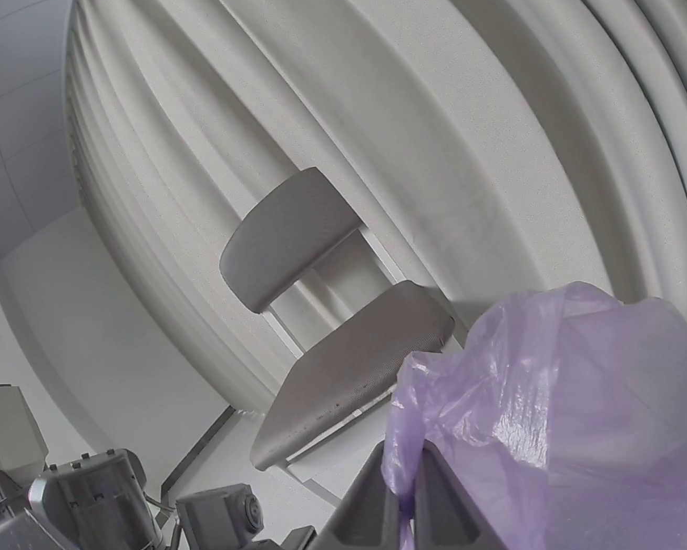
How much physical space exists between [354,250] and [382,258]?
90 millimetres

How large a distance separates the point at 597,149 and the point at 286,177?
0.68 m

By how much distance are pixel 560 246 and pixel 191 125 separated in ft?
3.04

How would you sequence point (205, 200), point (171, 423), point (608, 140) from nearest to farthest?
point (608, 140) < point (205, 200) < point (171, 423)

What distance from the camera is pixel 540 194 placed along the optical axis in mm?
280

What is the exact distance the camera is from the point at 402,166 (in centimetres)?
37.7

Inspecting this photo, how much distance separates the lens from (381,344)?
369 mm

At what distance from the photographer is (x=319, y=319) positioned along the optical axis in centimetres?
87.1

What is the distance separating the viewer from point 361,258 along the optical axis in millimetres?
728

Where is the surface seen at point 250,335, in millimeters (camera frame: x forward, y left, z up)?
(1083, 381, -234)

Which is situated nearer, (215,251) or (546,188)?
(546,188)

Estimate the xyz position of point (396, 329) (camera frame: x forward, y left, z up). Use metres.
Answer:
(0.376, -0.074, -0.078)

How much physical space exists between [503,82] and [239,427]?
9.205 ft

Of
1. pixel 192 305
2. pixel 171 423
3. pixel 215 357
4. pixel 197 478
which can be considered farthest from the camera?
pixel 171 423

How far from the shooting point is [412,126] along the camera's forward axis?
14.27 inches

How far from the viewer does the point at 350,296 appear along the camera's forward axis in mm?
744

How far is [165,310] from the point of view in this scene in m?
1.81

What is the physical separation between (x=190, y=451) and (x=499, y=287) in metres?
3.15

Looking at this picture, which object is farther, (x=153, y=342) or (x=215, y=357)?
(x=153, y=342)

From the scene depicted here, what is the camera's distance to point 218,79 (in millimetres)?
700

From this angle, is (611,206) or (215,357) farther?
(215,357)

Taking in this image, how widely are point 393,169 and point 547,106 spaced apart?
0.22 meters

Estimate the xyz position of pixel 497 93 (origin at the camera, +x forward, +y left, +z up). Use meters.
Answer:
(0.244, -0.161, 0.211)
